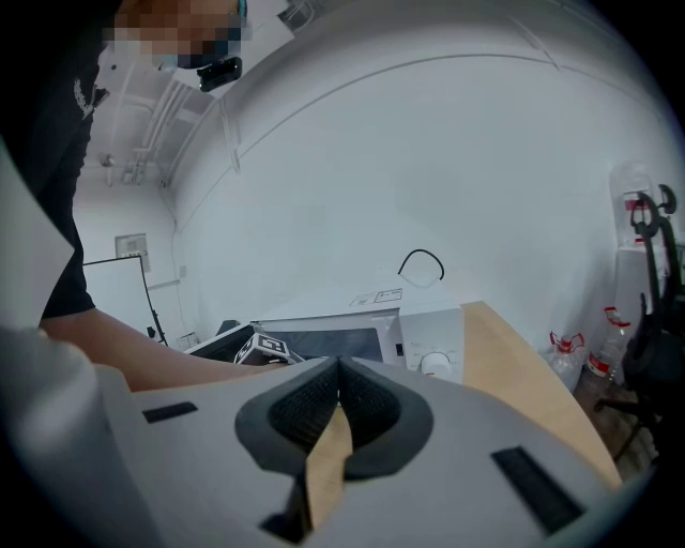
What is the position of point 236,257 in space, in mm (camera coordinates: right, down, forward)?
(-835, -136, 1130)

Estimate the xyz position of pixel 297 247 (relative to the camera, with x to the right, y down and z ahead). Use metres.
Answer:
(-0.263, -0.156, 0.905)

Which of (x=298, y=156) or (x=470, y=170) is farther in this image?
(x=298, y=156)

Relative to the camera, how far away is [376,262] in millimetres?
758

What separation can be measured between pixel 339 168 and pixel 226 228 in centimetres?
102.6

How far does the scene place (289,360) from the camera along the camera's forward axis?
0.251 m

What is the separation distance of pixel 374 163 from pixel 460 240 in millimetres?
529

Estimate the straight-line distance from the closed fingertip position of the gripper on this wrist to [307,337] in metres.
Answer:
0.242

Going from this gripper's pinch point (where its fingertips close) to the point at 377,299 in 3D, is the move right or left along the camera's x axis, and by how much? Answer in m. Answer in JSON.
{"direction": "right", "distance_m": 0.067}

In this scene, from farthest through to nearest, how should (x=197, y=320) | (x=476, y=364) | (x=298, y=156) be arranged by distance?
(x=197, y=320) > (x=298, y=156) > (x=476, y=364)

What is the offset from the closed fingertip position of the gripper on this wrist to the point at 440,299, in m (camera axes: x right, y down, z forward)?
(0.143, -0.019, 0.097)

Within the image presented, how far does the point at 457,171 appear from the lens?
1.793 ft

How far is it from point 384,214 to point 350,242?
8.29 inches

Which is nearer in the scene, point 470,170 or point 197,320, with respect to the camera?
point 470,170

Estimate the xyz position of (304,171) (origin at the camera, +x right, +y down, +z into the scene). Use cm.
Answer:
(-21.3, -57.8, 80.4)

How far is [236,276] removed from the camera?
1173 millimetres

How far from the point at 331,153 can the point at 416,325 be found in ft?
2.961

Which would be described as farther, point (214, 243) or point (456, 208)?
point (214, 243)

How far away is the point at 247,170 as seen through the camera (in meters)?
0.954

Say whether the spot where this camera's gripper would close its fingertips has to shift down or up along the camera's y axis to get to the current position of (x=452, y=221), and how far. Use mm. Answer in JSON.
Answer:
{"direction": "up", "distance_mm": 285}

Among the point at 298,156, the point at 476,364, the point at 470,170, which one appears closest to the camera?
the point at 476,364

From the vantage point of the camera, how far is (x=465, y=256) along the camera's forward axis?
0.604 metres

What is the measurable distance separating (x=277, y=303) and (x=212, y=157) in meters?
1.560

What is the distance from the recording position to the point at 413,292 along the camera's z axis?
0.853 feet

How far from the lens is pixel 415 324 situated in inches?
7.25

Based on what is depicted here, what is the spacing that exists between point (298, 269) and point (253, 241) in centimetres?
42.5

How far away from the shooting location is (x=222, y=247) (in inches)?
46.75
